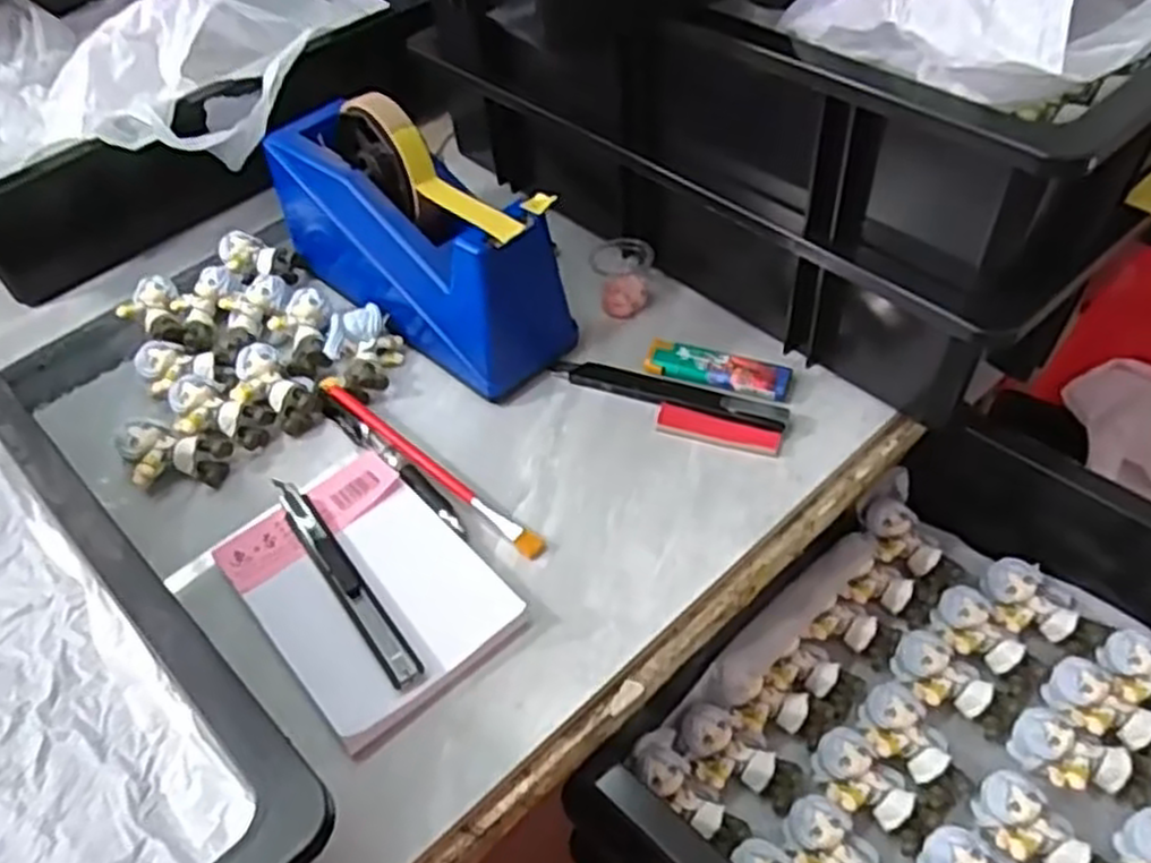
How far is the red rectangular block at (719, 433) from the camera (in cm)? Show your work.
Opposite edges: (656, 414), (780, 447)
True size across the line of sight ≈ 6.7 cm
Apparent size = √((780 − 656)² + (447 − 414)²) = 128 px
Focal length ≈ 880 px
Depth = focal length × true size / apparent size = 880 × 6.7 / 128 = 46.1 cm
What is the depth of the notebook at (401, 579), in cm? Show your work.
Opposite edges: (308, 488), (450, 686)
True size across the line of sight ≈ 11.4 cm
Apparent size = √((450 − 308)² + (686 − 488)²) = 244 px
Depth = focal length × true size / apparent size = 880 × 11.4 / 244 = 41.1 cm
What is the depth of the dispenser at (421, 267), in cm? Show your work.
Opposite edges: (269, 132), (572, 347)
True size across the line of sight ≈ 21.6 cm
Apparent size = √((572 − 269)² + (347 − 132)²) = 372 px
Depth = focal length × true size / apparent size = 880 × 21.6 / 372 = 51.1 cm
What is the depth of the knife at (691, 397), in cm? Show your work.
Opposite edges: (566, 368), (789, 421)
True size across the line of sight ≈ 12.4 cm
Apparent size = √((789 − 566)² + (421 − 368)²) = 229 px
Depth = focal length × true size / apparent size = 880 × 12.4 / 229 = 47.7 cm
